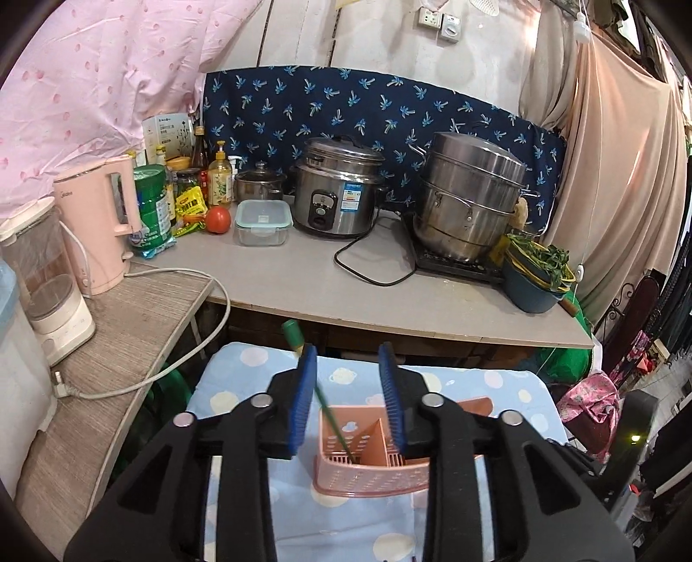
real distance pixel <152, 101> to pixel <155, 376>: 31.9 inches
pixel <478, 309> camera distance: 23.1 inches
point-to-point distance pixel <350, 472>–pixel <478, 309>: 20.4 inches
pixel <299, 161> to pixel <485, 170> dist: 19.2 inches
